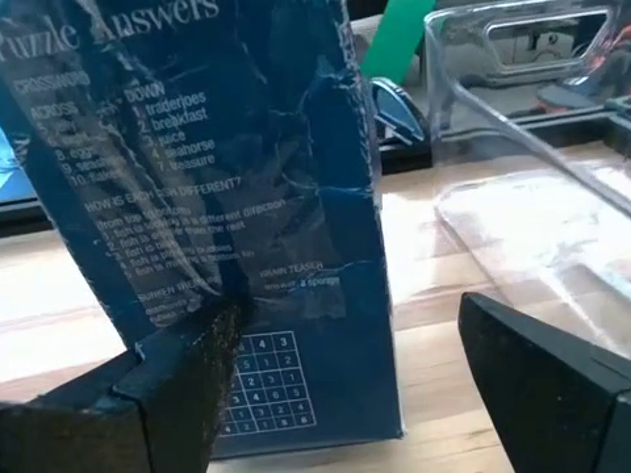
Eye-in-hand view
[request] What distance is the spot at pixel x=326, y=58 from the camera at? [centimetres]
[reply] Roughly 7.7 centimetres.
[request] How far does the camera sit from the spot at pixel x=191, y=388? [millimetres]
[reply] Roughly 74 millimetres.
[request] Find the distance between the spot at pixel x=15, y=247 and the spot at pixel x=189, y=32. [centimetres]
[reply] Roughly 27.7 centimetres.
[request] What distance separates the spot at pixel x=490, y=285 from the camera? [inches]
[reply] Roughly 8.1 inches.
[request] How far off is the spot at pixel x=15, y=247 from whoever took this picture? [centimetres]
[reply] Roughly 28.0 centimetres.
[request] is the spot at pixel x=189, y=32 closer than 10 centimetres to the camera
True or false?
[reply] True.
